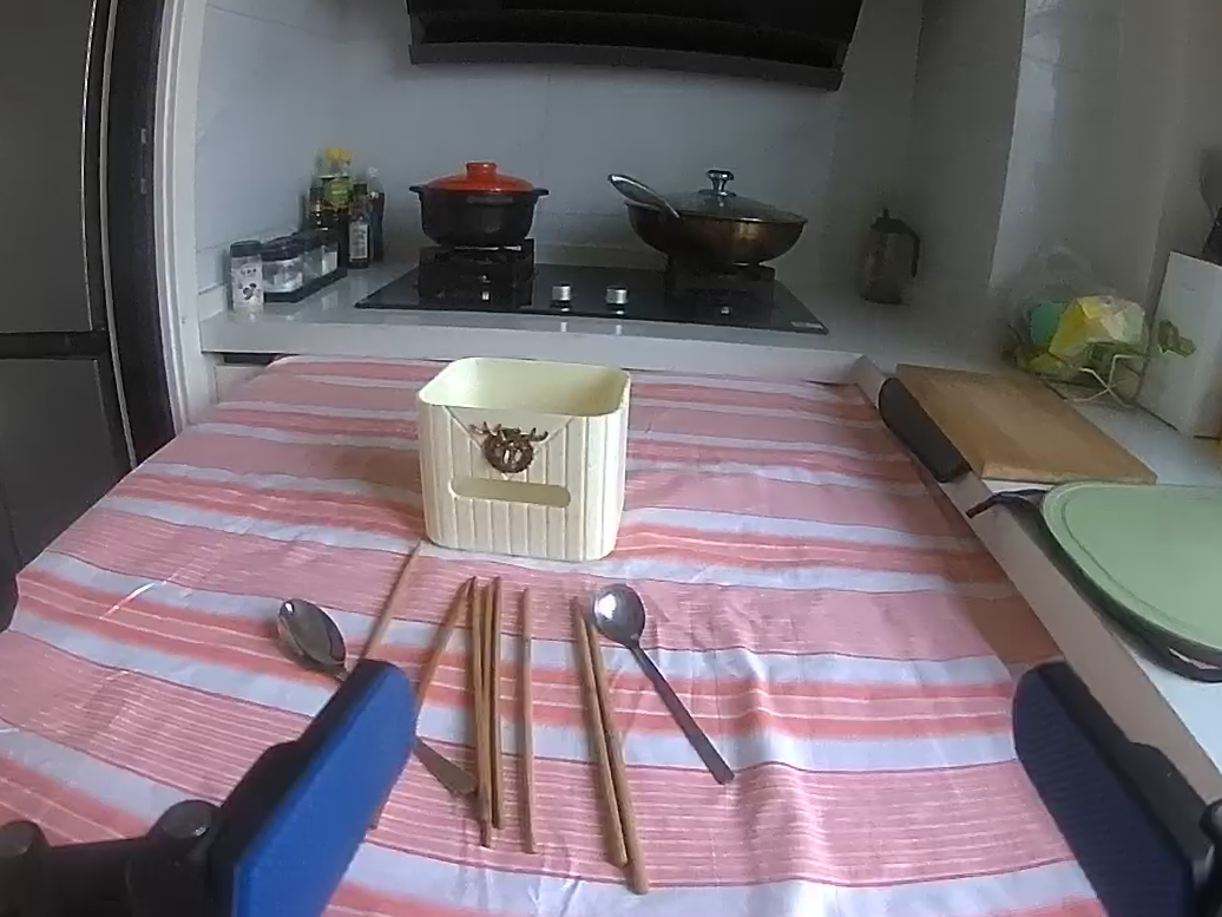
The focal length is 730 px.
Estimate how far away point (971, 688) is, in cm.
45.2
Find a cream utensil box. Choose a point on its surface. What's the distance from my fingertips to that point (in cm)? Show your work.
Where the fingertips would meet: pixel (717, 648), depth ≈ 12.9 cm
Cream utensil box: pixel (524, 445), depth ≈ 51.6 cm
Ahead = object depth - fingertip depth = 51.6 - 12.9 = 38.7 cm
Right of the fingertips ≈ -13.7 cm
Down from the fingertips ≈ -3.9 cm
Straight-line distance = √(ahead² + right² + down²) = √(38.7² + (-13.7)² + (-3.9)²) = 41.2 cm
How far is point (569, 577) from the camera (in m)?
0.537
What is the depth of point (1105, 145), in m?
0.974
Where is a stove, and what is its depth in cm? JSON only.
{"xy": [498, 280], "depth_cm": 117.3}
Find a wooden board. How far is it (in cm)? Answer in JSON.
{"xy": [1009, 424], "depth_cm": 74.1}
